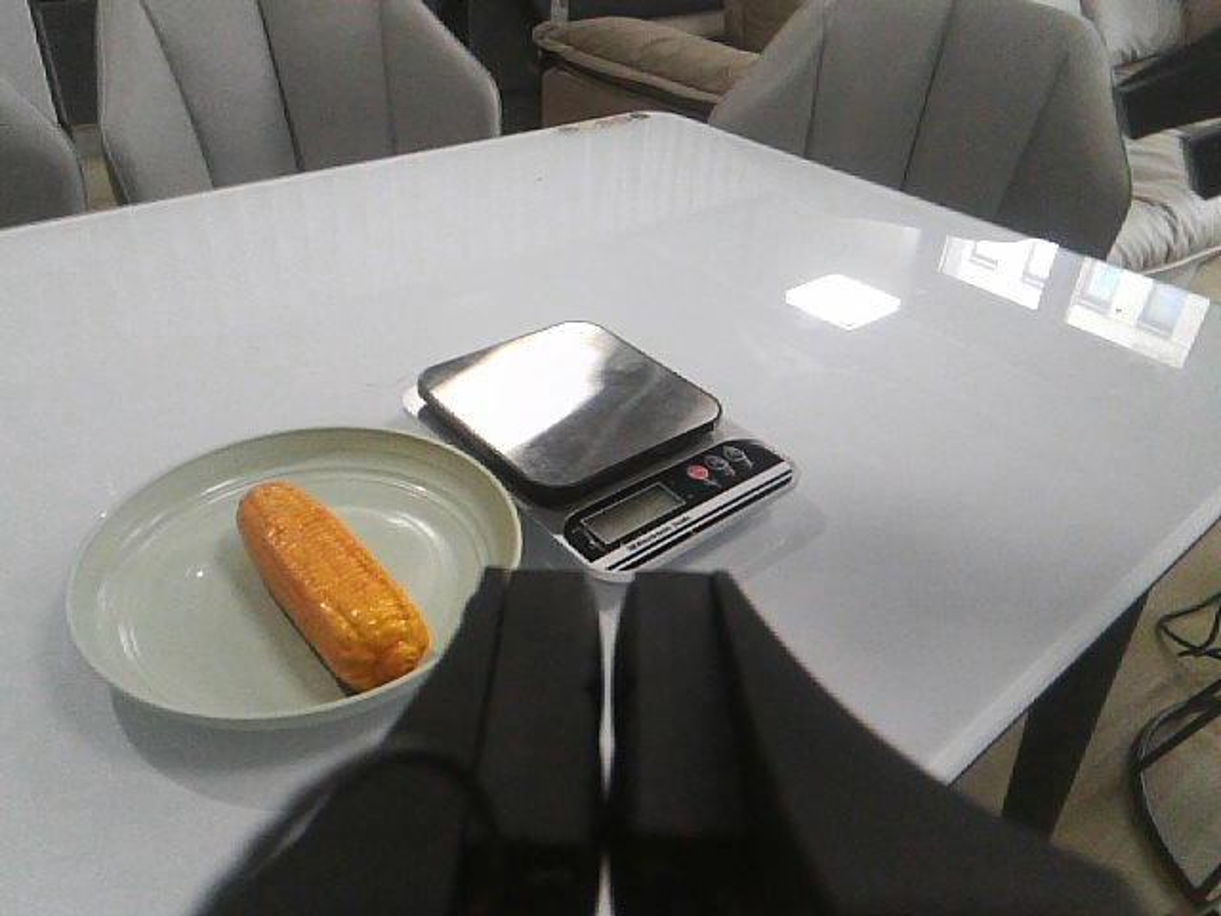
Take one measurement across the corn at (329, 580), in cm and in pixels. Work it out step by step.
Real span ≈ 4.1 cm
Edge pixels: (288, 613), (367, 551)
Span in the image = √((367 − 288)² + (613 − 551)²) = 100 px
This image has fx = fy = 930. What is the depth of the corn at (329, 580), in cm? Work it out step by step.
Depth = focal length × real span ÷ span in the image = 930 × 4.1 ÷ 100 = 38.1 cm
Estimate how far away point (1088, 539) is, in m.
0.520
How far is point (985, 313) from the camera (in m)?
0.749
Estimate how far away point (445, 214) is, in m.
0.866
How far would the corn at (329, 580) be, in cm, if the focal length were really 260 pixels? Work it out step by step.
Depth = focal length × real span ÷ span in the image = 260 × 4.1 ÷ 100 = 10.7 cm
